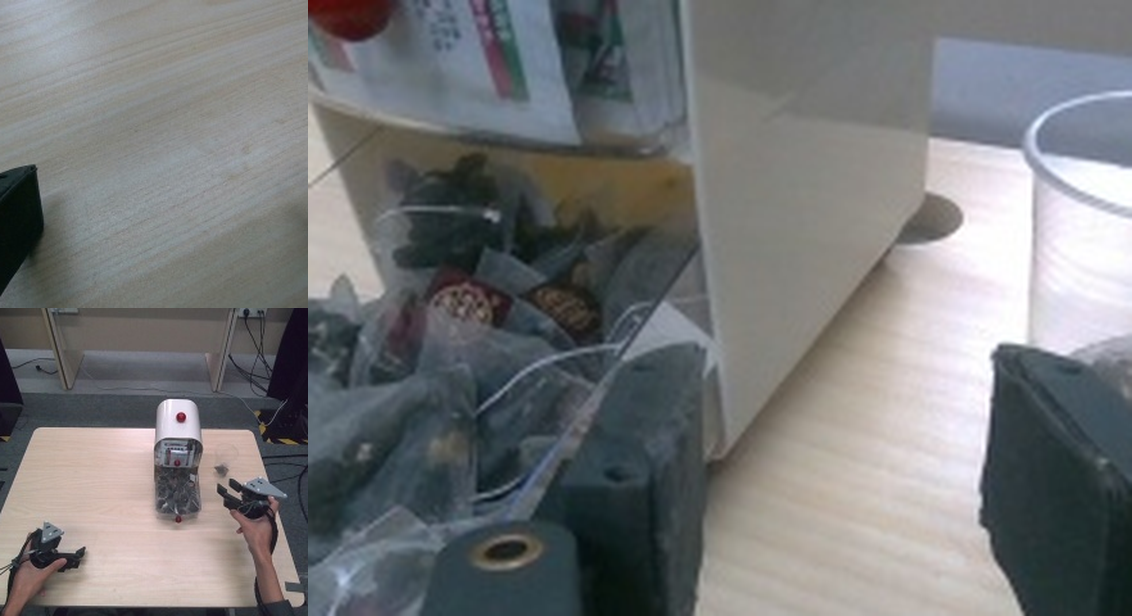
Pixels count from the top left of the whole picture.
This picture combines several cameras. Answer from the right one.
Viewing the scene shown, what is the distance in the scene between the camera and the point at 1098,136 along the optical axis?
0.210 m

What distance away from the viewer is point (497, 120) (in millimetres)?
182

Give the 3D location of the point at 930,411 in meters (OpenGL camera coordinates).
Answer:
(0.066, -0.032, -0.256)

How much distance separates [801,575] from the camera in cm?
21.0

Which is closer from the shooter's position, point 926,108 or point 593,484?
point 593,484

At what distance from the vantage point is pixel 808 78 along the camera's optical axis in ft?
0.685

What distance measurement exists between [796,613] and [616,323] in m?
0.085

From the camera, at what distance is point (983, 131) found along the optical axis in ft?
6.366

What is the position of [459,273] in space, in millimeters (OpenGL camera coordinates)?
(-66, 9, -217)

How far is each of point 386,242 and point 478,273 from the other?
0.027m

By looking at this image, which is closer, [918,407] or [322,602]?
[322,602]

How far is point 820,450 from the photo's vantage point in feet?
0.810

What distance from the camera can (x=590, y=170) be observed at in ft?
0.747

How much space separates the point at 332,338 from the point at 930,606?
162 millimetres

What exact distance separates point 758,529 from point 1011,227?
0.190 meters

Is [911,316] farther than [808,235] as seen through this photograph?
Yes

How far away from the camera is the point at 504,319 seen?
0.214 metres
